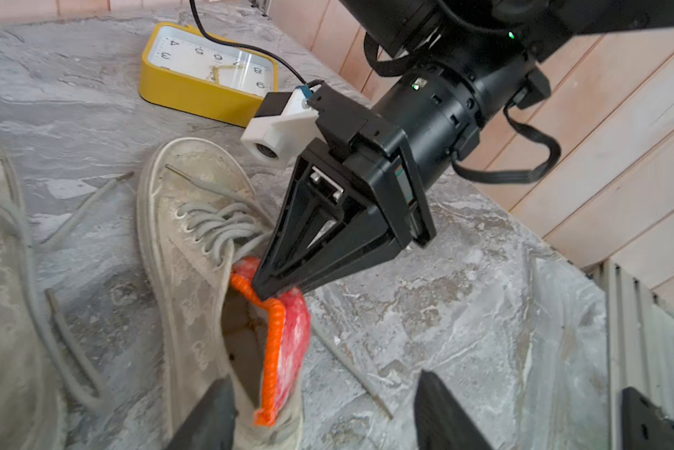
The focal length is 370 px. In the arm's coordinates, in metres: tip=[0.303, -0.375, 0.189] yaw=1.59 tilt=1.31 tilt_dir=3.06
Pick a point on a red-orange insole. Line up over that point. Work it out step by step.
Red-orange insole: pixel (288, 334)
Where the gripper would land: below the picture
Offset right in the picture: about 0.012 m
Offset up in the picture: about 0.054 m
Picture right, in the arm's axes = (cos(yaw), sin(yaw)) = (cos(1.59), sin(1.59)) = (-0.019, 1.000)
Picture up, in the arm's axes = (-sin(yaw), cos(yaw)) = (-1.000, -0.019)
Move = offset right * picture right + offset up * picture up = 0.012 * (-0.019, 1.000) + 0.054 * (-1.000, -0.019) = (-0.054, 0.011) m
New position = tip + move = (0.303, -0.375) + (-0.054, 0.011) = (0.249, -0.364) m
Distance to move = sqrt((-0.054)^2 + 0.011^2) = 0.055 m
Lined up before moving (within 0.02 m)? 0.055 >= 0.02, so no
